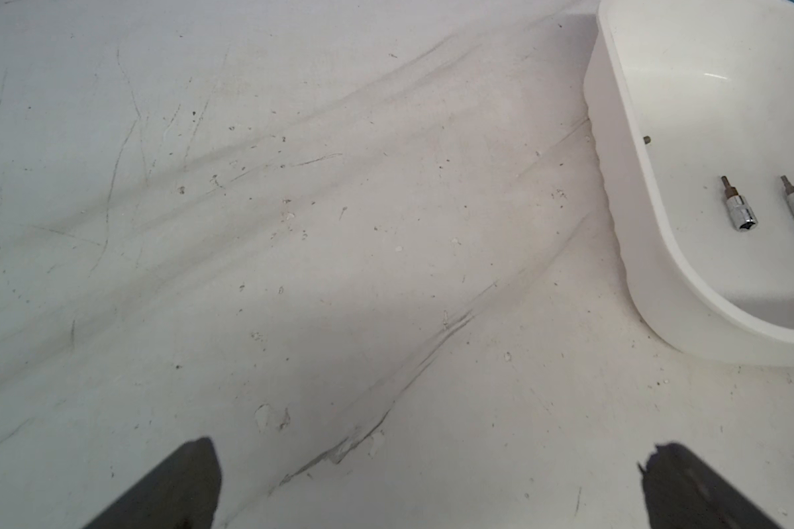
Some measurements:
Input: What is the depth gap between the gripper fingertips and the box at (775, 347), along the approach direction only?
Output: Approximately 8.3 cm
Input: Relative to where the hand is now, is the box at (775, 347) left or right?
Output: Right
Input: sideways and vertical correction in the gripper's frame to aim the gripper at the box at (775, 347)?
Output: Right by 14.4 cm, down by 4.5 cm
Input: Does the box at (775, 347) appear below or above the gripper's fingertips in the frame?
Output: Above
